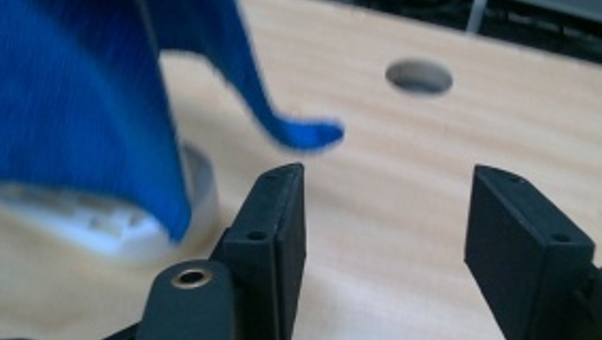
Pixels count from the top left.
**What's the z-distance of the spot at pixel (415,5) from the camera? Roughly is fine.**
187 centimeters

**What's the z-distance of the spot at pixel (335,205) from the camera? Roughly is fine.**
24 centimeters

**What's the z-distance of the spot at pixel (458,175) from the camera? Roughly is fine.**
26 centimeters

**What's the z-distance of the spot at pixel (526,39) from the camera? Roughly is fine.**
169 centimeters

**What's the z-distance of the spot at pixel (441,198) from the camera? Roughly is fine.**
25 centimeters

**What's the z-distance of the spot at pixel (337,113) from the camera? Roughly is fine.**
30 centimeters

